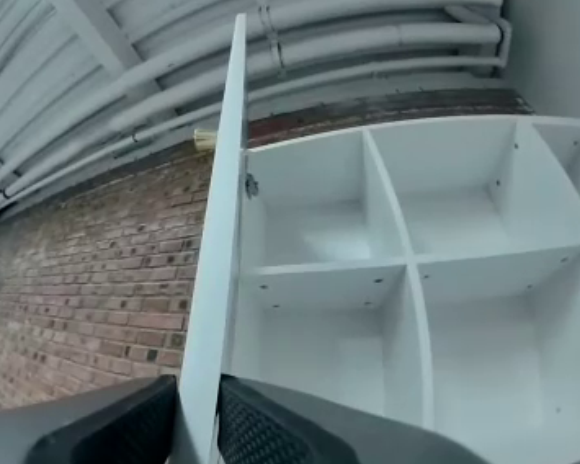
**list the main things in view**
white cabinet with open door, brick wall, ceiling pipes, gripper fingers

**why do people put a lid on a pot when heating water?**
It keeps the heat in so the water boils faster.

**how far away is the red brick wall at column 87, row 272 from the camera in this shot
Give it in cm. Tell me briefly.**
It's roughly 86.4 cm from the lens.

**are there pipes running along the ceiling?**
Yes, several pale pipes run along it.

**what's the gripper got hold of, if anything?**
edge of the cabinet door

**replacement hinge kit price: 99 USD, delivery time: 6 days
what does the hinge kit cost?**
99 USD

